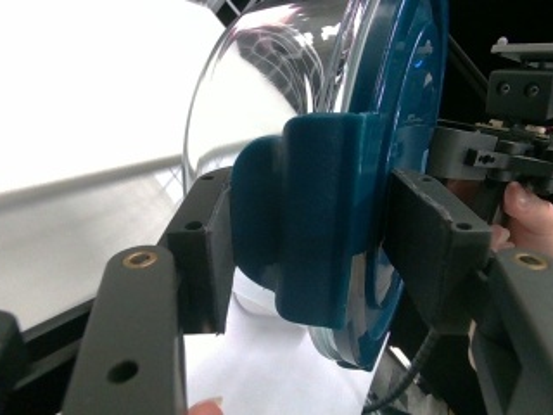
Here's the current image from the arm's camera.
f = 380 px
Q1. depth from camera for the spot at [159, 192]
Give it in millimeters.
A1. 438 millimeters

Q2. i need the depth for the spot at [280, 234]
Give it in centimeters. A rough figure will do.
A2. 10 centimeters

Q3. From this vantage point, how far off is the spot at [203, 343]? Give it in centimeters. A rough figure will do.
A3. 38 centimeters

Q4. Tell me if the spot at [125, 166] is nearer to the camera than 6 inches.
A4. No

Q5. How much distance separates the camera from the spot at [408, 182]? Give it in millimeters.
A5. 99 millimeters

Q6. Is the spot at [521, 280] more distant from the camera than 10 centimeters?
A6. No

